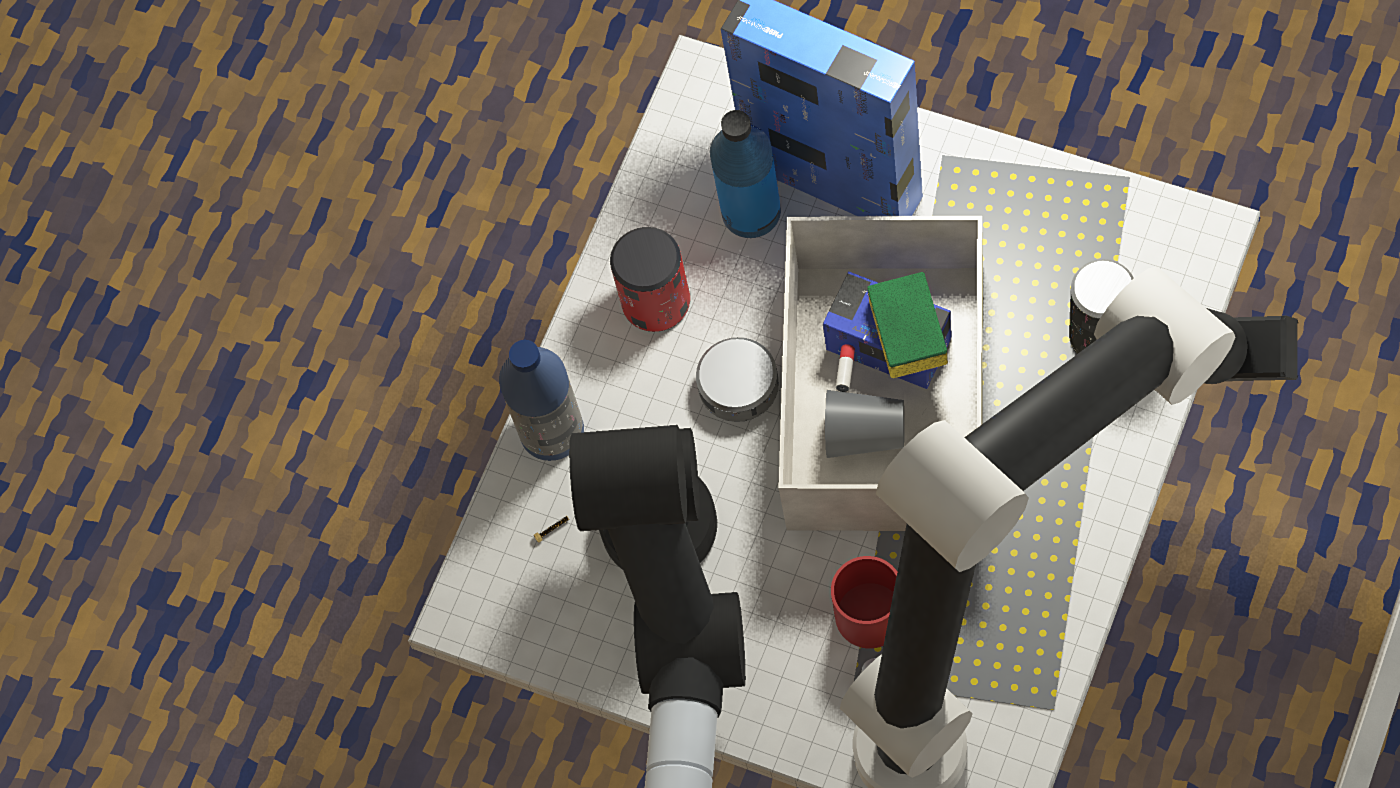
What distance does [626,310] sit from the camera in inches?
128.25

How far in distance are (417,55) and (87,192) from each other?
50.8 cm

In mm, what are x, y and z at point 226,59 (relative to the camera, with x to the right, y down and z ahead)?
(-684, -483, 4460)

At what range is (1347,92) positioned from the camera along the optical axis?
4269mm

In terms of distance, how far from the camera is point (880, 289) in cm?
315.8

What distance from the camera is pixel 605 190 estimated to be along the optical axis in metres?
4.32

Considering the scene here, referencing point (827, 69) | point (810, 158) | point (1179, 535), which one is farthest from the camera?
point (1179, 535)

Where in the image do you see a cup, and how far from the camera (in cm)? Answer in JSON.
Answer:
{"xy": [862, 423], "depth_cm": 314.5}

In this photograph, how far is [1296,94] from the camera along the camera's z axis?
427.6cm

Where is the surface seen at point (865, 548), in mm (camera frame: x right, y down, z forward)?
(170, 158, 3164)

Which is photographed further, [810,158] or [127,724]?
[127,724]

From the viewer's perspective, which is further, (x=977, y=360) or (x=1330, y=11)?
(x=1330, y=11)

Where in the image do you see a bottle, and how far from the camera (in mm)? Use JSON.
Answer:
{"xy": [540, 400], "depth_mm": 3101}

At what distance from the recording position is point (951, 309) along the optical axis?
128.12 inches

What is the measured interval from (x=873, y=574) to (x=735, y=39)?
1.821 feet

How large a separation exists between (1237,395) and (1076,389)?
1.50 meters

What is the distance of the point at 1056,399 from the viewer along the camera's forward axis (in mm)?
2639

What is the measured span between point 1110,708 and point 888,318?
3.287 feet

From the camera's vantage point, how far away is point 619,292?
322.6cm
